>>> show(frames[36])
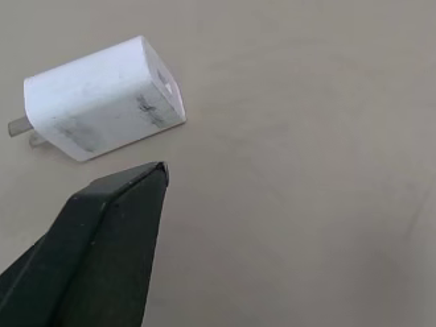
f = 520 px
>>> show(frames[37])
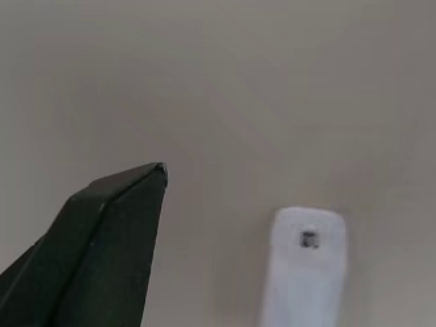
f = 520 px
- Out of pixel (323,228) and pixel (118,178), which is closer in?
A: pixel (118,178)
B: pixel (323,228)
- A
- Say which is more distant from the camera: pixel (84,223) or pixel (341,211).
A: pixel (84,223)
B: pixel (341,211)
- B
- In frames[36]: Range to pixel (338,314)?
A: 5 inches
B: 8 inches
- A
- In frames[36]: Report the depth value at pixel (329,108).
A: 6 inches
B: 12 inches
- A
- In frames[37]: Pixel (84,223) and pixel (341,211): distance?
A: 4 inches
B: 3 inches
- B
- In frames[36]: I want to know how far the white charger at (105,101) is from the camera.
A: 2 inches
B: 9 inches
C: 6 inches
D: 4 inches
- C
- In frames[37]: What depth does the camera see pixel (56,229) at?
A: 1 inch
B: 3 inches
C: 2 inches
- B
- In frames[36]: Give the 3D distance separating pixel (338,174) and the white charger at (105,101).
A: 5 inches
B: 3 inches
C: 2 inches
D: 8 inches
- B
